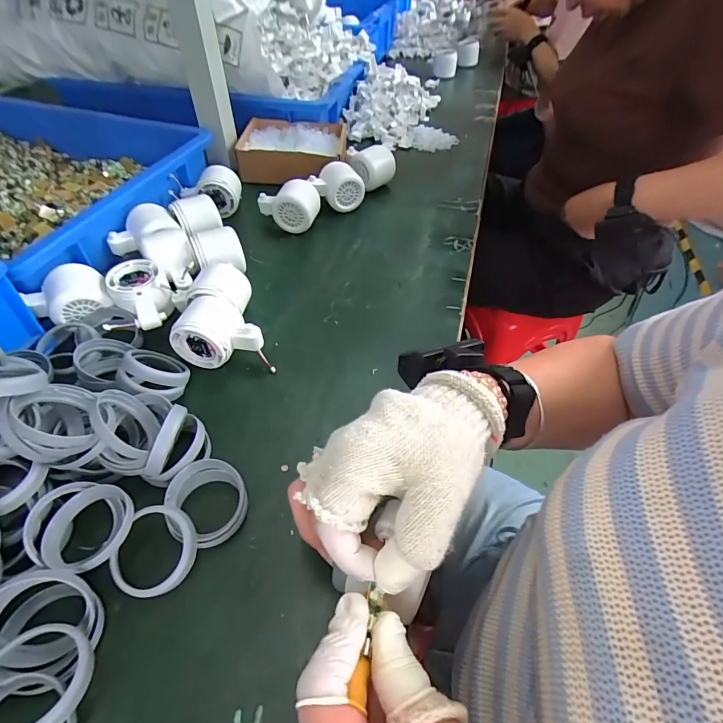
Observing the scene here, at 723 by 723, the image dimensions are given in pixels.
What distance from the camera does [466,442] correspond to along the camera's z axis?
22.5 cm

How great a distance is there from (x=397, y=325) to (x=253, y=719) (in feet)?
1.190

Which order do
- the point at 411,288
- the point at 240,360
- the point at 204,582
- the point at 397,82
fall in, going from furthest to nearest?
the point at 397,82
the point at 411,288
the point at 240,360
the point at 204,582

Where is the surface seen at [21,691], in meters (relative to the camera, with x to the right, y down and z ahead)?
(-0.199, 0.193, 0.239)

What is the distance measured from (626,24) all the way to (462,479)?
890mm

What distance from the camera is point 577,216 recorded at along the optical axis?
2.367 feet

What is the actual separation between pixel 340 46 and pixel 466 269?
0.723m

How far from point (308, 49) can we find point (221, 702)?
1057 mm

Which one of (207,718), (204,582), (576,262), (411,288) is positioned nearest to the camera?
(207,718)

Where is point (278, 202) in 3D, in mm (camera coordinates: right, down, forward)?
(-114, -219, 562)

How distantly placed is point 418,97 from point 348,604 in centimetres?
110.7

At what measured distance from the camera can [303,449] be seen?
35.9 cm

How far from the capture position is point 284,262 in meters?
0.548

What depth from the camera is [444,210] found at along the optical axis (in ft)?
2.127

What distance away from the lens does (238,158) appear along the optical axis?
26.34 inches

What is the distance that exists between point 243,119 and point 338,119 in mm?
231

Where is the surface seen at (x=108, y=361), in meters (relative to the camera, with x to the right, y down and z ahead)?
(-0.257, 0.000, 0.414)

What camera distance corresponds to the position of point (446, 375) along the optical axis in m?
0.258

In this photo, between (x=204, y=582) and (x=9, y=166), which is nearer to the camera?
(x=204, y=582)

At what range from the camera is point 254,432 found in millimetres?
375

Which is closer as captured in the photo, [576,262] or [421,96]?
[576,262]

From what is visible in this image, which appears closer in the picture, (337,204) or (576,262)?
(337,204)

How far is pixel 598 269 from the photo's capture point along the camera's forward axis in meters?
0.793
